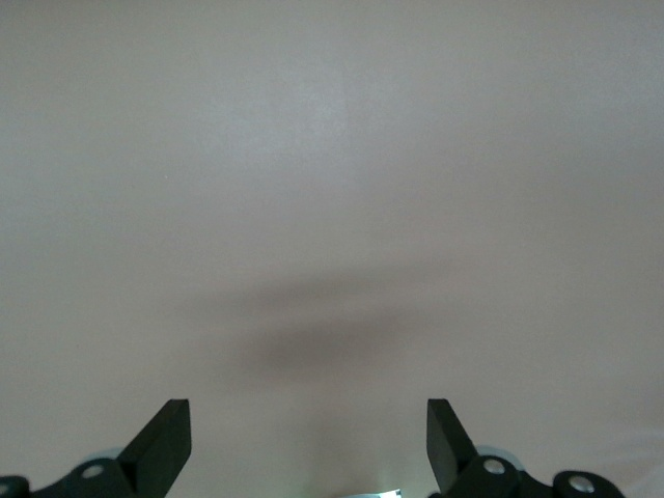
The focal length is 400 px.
Distance of the surface at column 114, row 357 from the lens in mm? Use a full sentence.

The range from the camera to the surface at column 114, row 357 is 611 millimetres.

How far off is the surface at column 324, row 66 from whoever took this picture in mm? Use a full sentence.

The surface at column 324, row 66 appears at a camera distance of 552 millimetres.

Please report the distance between the lens and the surface at column 122, row 339. In mm, please. Use a full sentence.

The distance between the lens and the surface at column 122, row 339 is 607 millimetres.

For the log: distance between the surface at column 114, row 357 and the surface at column 324, row 66 in mm? Use a full sentence.

The real-world distance between the surface at column 114, row 357 and the surface at column 324, row 66 is approximately 530 millimetres.

Range to the surface at column 395, row 309 in mm? Use a full sentence.

The camera sees the surface at column 395, row 309 at a depth of 619 millimetres.

What depth does the camera see the surface at column 216, row 161 at in mm? Use a full sentence.

In camera coordinates, the surface at column 216, row 161 has a depth of 568 millimetres.

Find the distance between the surface at column 220, row 213 and the camera. In mm, please. Use a full sentence.

The surface at column 220, row 213 sits 581 millimetres from the camera.

